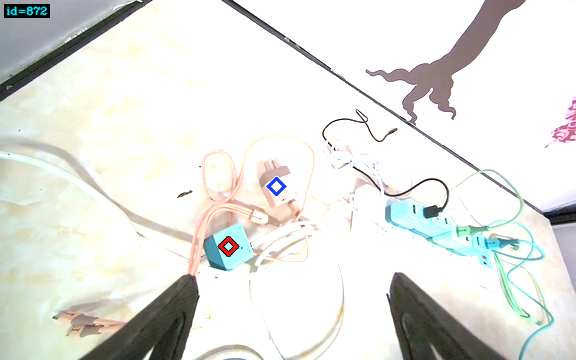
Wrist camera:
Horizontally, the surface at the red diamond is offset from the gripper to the left.
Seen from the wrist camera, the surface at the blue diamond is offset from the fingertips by 17 mm left.
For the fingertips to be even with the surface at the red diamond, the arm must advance 103 mm.
